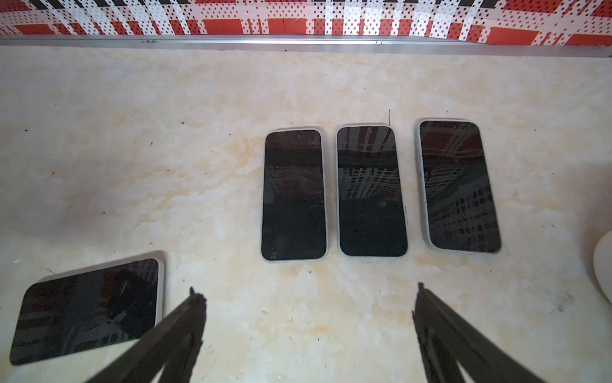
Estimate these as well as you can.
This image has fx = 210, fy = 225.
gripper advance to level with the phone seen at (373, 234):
117 mm
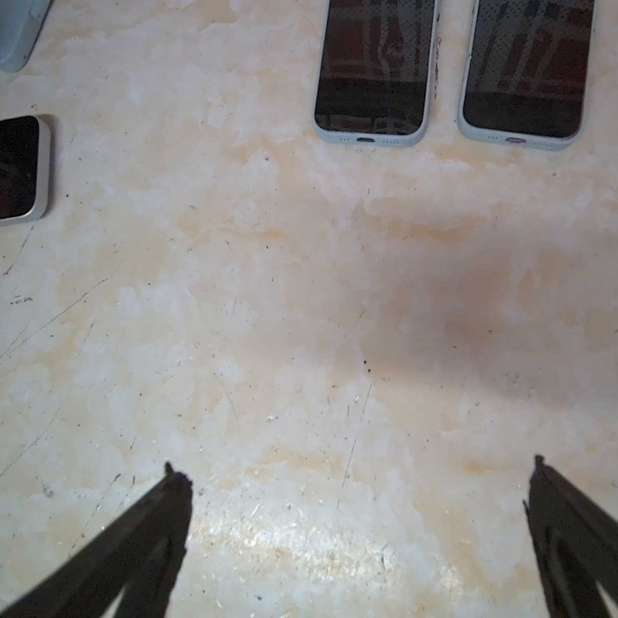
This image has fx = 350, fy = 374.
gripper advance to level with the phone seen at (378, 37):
209 mm
